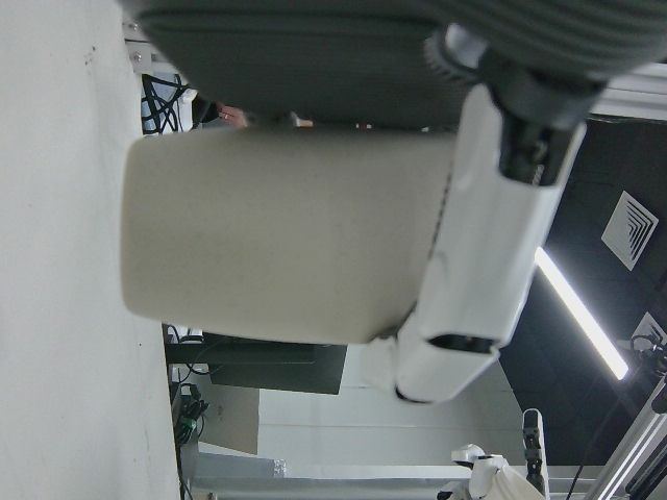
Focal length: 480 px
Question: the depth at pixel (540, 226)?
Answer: 77 millimetres.

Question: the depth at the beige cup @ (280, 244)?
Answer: 100 millimetres.

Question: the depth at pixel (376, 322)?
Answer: 103 millimetres.

